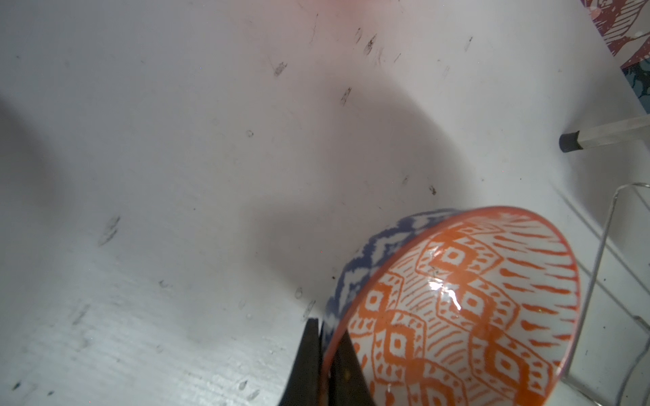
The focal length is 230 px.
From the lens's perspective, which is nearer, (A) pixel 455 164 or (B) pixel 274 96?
(B) pixel 274 96

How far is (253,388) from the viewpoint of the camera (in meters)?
0.117

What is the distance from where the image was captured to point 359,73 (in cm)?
14.1

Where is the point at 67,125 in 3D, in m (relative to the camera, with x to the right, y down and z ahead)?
(-0.106, -0.028, 0.094)

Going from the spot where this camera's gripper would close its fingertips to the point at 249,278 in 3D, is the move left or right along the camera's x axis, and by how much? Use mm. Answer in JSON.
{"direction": "left", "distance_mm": 37}

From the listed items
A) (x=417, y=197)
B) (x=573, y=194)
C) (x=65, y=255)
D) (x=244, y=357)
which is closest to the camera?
(x=65, y=255)

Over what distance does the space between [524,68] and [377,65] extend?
0.491 ft

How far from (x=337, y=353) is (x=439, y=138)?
0.144 m

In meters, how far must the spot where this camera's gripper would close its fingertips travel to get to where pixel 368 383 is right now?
0.043

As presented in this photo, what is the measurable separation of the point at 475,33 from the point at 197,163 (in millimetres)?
217

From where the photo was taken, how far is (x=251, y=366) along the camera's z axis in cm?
11.6

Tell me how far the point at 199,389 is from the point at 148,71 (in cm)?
14.1

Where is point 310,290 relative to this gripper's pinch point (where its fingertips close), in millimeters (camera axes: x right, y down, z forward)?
(-7, -3, 32)

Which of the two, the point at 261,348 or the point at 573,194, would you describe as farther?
the point at 573,194

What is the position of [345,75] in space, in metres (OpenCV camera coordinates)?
(0.013, -0.068, 0.137)

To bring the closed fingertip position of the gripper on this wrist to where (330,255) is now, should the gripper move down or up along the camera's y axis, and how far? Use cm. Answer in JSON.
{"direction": "up", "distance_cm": 2.1}

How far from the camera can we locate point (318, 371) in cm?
7.0

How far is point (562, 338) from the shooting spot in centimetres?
10.5

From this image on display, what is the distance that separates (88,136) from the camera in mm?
97

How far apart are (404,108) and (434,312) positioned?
0.118 meters

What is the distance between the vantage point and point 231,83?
11.6 cm

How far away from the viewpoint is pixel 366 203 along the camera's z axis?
13.6 centimetres

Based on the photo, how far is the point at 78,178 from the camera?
3.74 inches

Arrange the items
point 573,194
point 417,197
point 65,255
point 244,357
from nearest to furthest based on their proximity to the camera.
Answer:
1. point 65,255
2. point 244,357
3. point 417,197
4. point 573,194

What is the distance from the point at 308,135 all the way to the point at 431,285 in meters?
0.106

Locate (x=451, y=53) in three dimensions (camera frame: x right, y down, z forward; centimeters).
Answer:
(9.4, -9.9, 16.8)
